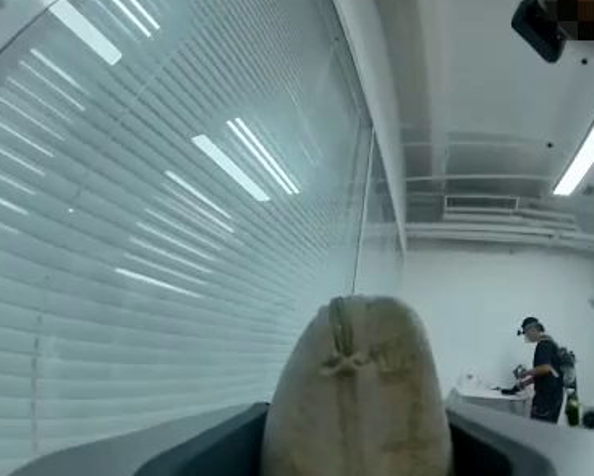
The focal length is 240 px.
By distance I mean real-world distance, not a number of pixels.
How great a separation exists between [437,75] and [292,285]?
2.390m

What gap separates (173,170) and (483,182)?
3.658 metres

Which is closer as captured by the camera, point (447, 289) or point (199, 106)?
point (199, 106)

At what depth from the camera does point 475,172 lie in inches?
106.93

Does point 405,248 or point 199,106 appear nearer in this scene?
point 199,106

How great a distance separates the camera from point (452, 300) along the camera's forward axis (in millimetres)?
2818

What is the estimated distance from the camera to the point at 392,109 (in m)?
2.124

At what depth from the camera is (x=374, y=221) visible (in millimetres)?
1436

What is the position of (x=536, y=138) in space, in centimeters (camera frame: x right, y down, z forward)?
(252.6, -123.0, 188.0)

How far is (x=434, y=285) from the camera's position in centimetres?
299.2

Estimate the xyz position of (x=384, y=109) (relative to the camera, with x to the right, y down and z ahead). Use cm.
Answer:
(63.4, -101.1, 173.5)

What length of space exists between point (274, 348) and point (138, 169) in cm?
43.8

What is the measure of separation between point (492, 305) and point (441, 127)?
2400mm

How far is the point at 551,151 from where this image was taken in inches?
74.24

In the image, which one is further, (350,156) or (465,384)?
(465,384)

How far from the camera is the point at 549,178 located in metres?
2.110

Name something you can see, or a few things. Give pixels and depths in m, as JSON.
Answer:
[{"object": "desk", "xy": [497, 403], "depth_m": 1.929}]

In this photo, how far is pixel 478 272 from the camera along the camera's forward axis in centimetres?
283.5
